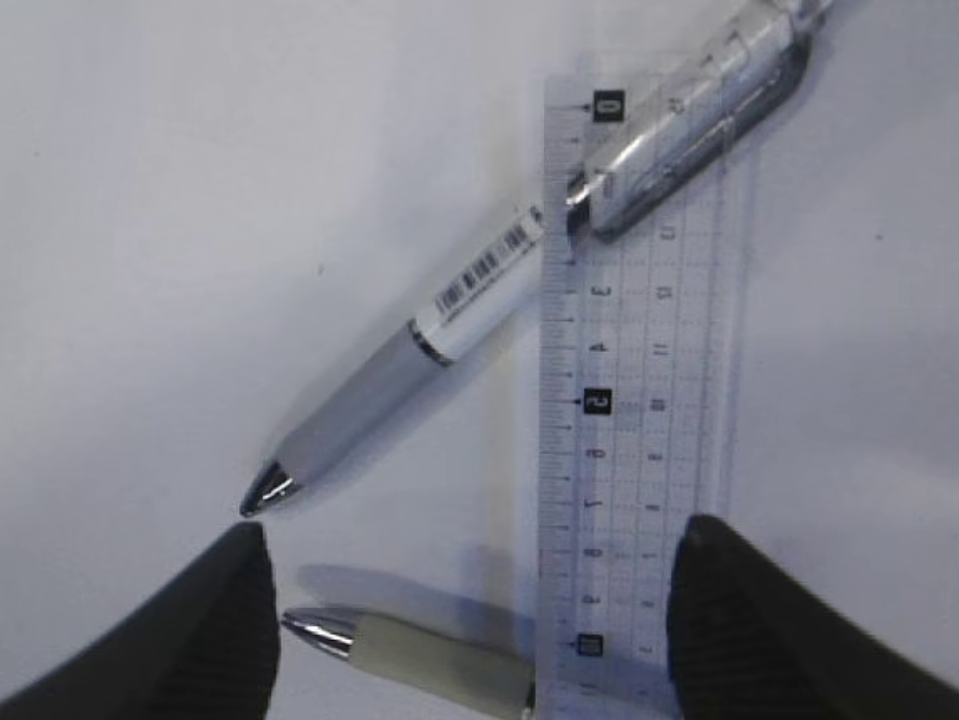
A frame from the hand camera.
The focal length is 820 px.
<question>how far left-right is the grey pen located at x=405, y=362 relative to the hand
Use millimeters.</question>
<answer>left: 11</answer>
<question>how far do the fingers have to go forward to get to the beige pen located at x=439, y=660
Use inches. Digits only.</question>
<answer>1.3</answer>
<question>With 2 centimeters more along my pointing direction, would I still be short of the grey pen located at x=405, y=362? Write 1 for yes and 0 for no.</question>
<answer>1</answer>
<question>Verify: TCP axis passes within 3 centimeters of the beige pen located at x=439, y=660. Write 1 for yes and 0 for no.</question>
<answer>0</answer>
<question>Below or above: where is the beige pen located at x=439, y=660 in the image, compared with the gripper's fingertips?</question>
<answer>below</answer>
